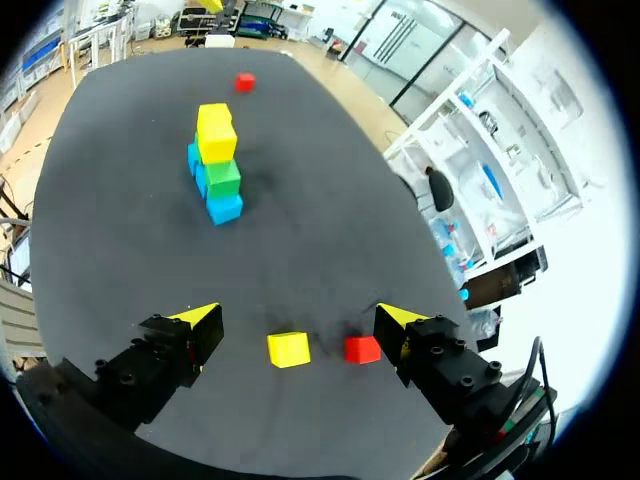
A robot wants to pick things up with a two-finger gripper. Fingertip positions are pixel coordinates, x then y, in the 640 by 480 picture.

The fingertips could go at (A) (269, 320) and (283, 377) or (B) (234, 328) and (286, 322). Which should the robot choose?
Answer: A

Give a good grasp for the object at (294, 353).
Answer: [[259, 352], [308, 342]]

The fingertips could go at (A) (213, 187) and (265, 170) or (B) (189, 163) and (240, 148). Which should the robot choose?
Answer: B

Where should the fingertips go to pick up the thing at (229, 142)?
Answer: [[189, 160], [239, 150]]

